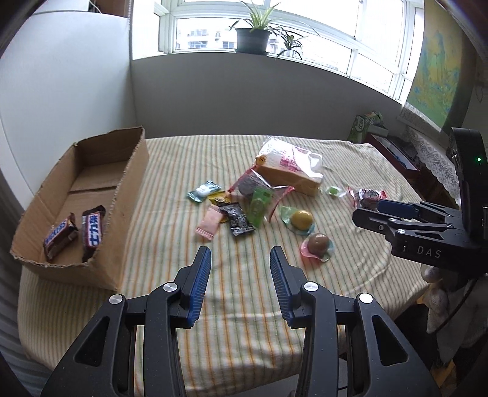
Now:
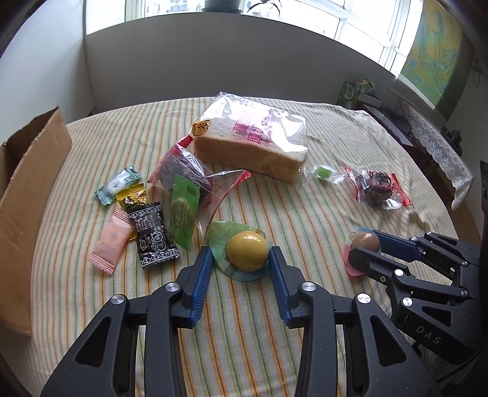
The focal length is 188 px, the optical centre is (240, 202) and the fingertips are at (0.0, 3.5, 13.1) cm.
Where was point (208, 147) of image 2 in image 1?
[265, 172]
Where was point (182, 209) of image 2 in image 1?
[260, 204]
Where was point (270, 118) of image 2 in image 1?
[300, 155]
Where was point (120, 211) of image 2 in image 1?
[213, 205]
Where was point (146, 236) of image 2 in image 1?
[235, 219]
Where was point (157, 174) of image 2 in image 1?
[238, 186]
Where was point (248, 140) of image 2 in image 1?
[288, 169]
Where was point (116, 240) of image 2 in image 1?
[214, 220]
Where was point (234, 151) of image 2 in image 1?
[281, 175]
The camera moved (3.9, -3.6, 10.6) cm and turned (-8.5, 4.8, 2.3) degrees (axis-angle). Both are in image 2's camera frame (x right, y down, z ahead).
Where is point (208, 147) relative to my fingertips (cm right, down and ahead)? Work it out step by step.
Match in image 1: (265, 172)
Lens distortion: small
Without the rotation = (265, 172) rotated by (8.5, -4.8, -2.3) degrees = (248, 142)
Parallax in x = 248 − 208 = 40 px
Pixels from centre = 248 − 240 = 8 px
Depth = (focal length × move right − pixels from centre × move ahead) ÷ parallax = (188 × 3.9 − 8 × 10.6) ÷ 40 = (733.2 − 84.8) ÷ 40 = 648.4 ÷ 40 = 16.2 cm
Right of the camera ≈ -2.8 cm
Down from the camera ≈ -4.9 cm
From the fingertips = (right, down, depth) − fingertips = (-2.8, -4.9, 16.2) − (0.0, 3.5, 13.1) = (-2.8, -8.4, 3.1) cm
Between the fingers? no
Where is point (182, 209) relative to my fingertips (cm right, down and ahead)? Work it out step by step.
Match in image 1: (260, 204)
Lens distortion: small
Without the rotation = (260, 204) rotated by (8.5, -4.8, -2.3) degrees = (244, 176)
Parallax in x = 244 − 182 = 62 px
Pixels from centre = 244 − 240 = 4 px
Depth = (focal length × move right − pixels from centre × move ahead) ÷ parallax = (188 × 3.9 − 4 × 10.6) ÷ 62 = (733.2 − 42.4) ÷ 62 = 690.8 ÷ 62 = 11.1 cm
Right of the camera = (x − centre x) × depth ÷ focal length = (182 − 240) × 11.1 ÷ 188 = -3.4 cm
Down from the camera = (y − centre y) × depth ÷ focal length = (209 − 202) × 11.1 ÷ 188 = 0.4 cm
From the fingertips = (right, down, depth) − fingertips = (-3.4, 0.4, 11.1) − (0.0, 3.5, 13.1) = (-3.4, -3.1, -2.0) cm
Between the fingers? no
